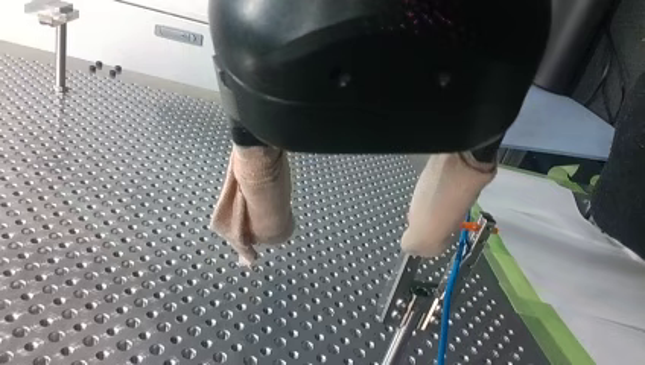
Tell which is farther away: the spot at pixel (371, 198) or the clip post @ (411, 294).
The spot at pixel (371, 198).
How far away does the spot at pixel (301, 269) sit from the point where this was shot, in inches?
I'd estimate 16.2 inches.
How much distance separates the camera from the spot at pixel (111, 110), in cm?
Roughly 60.4 centimeters.
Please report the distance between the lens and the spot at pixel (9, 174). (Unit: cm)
I'd say 41.9 centimeters.
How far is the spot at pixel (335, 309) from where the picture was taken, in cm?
Approximately 37.6 centimeters.
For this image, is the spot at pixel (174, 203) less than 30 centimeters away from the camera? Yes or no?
no
